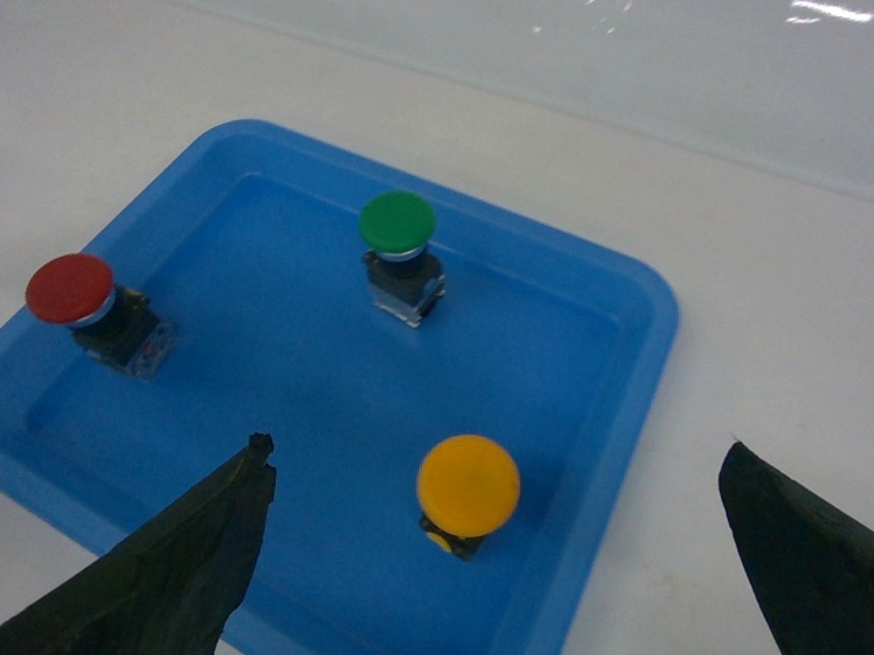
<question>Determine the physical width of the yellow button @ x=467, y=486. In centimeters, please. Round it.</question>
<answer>4 centimeters</answer>
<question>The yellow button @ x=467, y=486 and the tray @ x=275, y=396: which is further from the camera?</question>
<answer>the tray</answer>
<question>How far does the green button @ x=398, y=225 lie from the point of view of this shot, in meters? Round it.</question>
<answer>0.28 meters</answer>
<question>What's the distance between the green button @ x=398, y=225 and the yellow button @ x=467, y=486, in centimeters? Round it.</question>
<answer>14 centimeters</answer>
